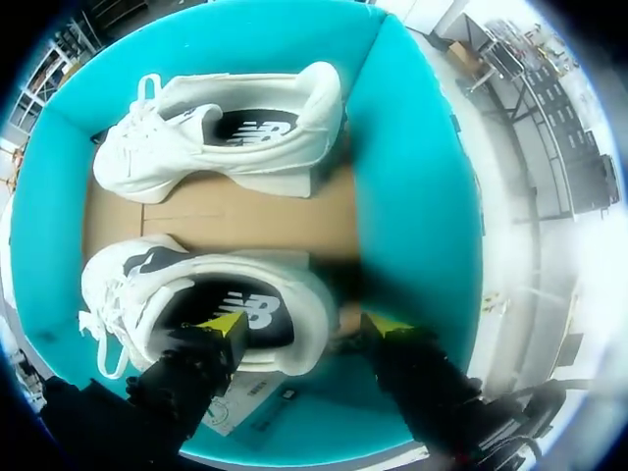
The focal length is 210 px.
[INFO] foreground pick, point (332, 352) vs point (420, 282): point (420, 282)
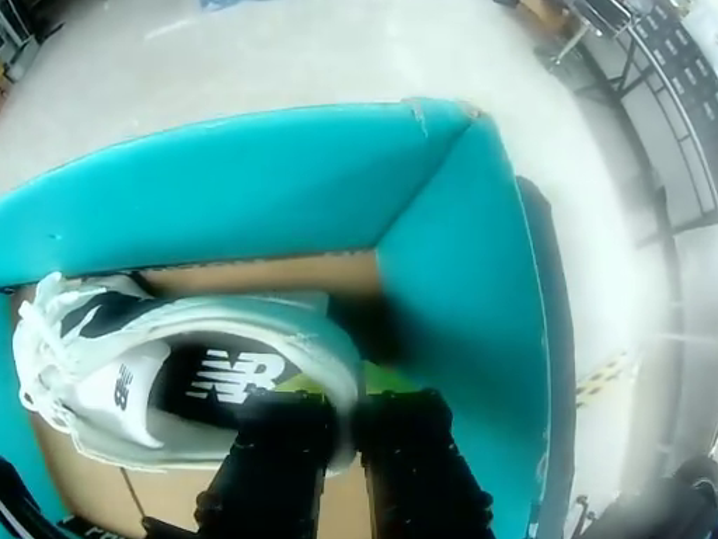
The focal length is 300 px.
[INFO] foreground pick, point (135, 150) vs point (274, 215): point (135, 150)
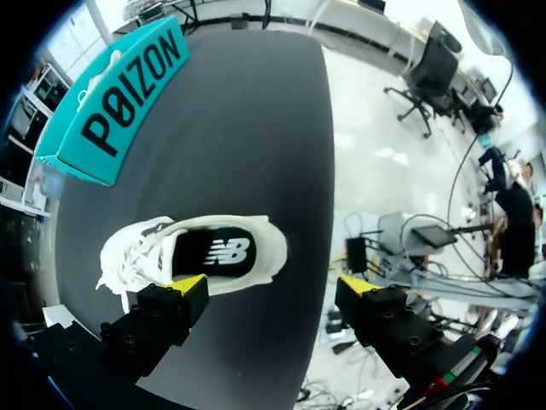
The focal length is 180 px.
[INFO] foreground pick, the dark foam insole at (226, 251) vs point (220, 220): point (220, 220)
